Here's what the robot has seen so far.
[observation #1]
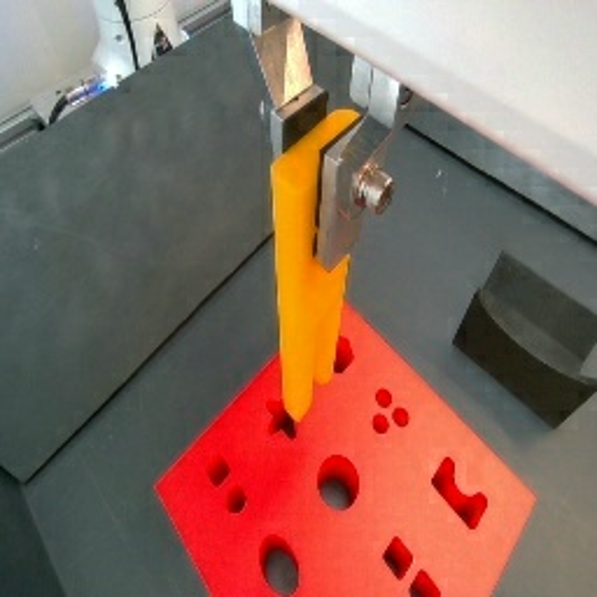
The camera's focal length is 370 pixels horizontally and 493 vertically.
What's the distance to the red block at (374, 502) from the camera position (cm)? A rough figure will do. About 31 centimeters
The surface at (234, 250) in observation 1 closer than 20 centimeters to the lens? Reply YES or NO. NO
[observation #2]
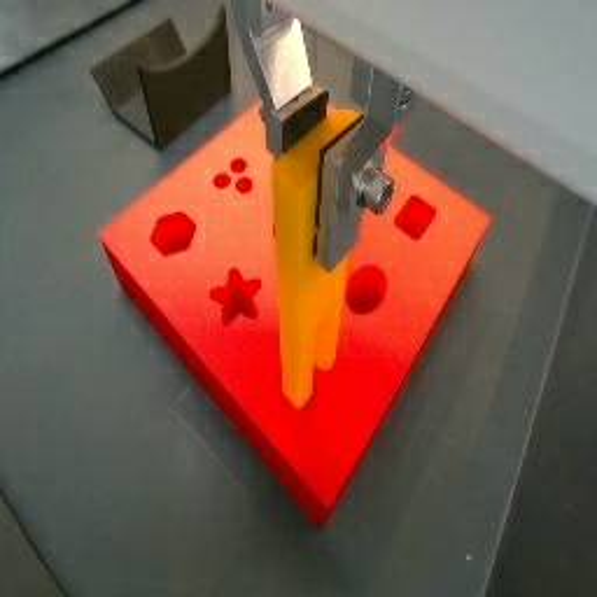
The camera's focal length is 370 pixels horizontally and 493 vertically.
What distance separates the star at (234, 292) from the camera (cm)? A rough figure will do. About 28 centimeters
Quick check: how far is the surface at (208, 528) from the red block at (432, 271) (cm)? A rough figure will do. About 21 centimeters
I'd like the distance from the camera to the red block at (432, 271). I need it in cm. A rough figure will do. About 28 centimeters
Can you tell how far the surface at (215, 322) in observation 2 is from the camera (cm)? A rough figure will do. About 25 centimeters
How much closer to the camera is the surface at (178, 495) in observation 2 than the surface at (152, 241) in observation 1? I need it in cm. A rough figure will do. 17 centimeters
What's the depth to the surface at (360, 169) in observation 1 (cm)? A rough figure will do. About 11 centimeters
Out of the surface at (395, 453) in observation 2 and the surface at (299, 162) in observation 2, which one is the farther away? The surface at (395, 453) in observation 2
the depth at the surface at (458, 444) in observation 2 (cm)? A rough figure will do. About 27 centimeters
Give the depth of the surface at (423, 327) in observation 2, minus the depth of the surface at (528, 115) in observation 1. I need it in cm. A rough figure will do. 19 centimeters
